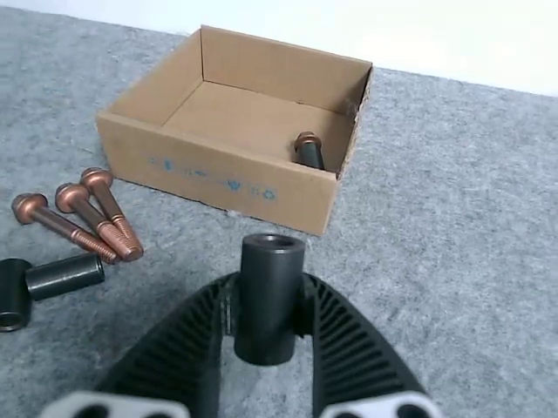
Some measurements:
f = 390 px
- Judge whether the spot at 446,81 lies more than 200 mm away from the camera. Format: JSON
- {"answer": true}
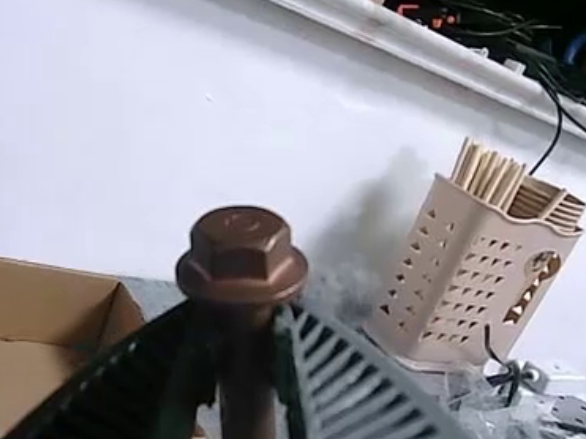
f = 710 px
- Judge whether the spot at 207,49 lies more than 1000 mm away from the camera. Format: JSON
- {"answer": false}
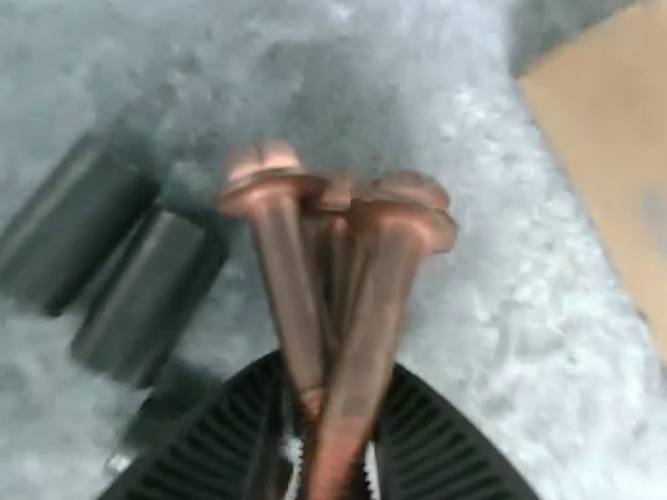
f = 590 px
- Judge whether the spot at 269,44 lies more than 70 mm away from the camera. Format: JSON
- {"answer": true}
